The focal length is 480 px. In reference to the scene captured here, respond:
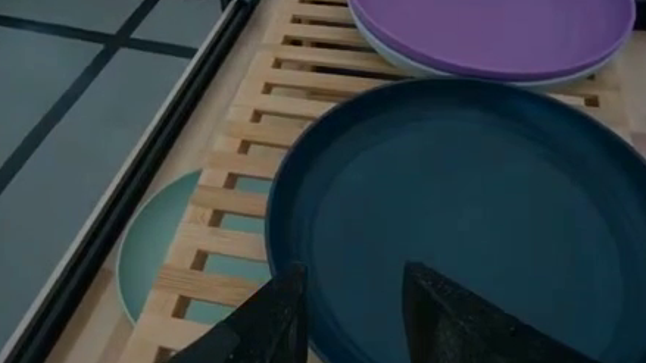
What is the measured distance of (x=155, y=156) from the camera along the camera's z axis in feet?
1.661

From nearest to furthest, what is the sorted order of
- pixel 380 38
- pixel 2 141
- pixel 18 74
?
1. pixel 380 38
2. pixel 2 141
3. pixel 18 74

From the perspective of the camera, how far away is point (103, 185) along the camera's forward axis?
5.133 feet

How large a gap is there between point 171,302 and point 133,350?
1.13 inches

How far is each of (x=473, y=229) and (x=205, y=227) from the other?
14.8 cm

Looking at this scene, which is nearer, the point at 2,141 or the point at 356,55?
the point at 356,55

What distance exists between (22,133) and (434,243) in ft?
6.162

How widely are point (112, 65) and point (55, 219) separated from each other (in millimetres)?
749

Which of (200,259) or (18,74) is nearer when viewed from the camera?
(200,259)

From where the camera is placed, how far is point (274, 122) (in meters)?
0.320

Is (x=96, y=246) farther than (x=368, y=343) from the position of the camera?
Yes

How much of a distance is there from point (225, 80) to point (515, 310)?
45.5 centimetres

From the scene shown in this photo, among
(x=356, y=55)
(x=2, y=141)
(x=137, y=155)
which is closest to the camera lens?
(x=356, y=55)

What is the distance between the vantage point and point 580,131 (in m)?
0.268

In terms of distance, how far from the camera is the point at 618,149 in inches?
10.09

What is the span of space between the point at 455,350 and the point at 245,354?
3.5 centimetres

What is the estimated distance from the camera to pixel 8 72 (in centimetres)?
192.7

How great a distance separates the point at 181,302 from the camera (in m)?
0.242

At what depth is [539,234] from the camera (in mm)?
253

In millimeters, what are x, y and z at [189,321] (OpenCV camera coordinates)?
(-67, 70, 235)

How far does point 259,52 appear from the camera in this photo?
35.9 cm

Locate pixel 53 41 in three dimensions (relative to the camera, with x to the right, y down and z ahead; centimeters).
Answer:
(-115.3, -59.7, 204.5)

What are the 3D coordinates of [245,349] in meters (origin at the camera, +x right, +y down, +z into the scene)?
(-0.011, 0.023, 0.065)
